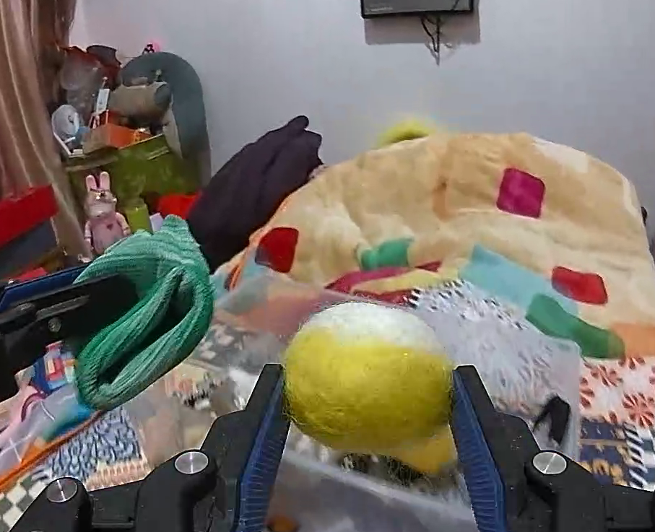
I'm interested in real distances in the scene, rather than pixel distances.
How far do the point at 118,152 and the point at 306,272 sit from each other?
114.5cm

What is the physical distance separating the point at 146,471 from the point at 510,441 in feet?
0.875

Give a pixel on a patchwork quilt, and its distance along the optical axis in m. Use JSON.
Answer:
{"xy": [487, 226], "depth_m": 0.681}

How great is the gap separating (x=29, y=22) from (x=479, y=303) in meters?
2.217

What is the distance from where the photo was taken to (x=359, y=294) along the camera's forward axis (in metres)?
0.506

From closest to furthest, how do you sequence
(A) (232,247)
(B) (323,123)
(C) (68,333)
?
(C) (68,333), (A) (232,247), (B) (323,123)

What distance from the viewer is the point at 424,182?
0.802m

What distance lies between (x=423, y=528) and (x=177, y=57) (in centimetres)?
198.1

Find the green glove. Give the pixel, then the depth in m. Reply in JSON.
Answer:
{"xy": [148, 312], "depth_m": 0.163}

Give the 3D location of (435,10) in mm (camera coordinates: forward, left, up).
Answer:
(1287, -344, 857)

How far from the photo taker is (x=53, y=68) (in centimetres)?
174.8

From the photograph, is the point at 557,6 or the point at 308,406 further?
the point at 557,6

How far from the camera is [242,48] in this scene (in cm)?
166.7

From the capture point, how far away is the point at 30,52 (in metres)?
1.521

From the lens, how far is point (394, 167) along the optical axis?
2.787ft

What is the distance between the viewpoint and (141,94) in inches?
67.28

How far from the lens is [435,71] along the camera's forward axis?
1457 mm

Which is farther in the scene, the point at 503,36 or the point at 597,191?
the point at 503,36

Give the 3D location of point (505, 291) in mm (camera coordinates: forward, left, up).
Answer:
(496, -208, -30)
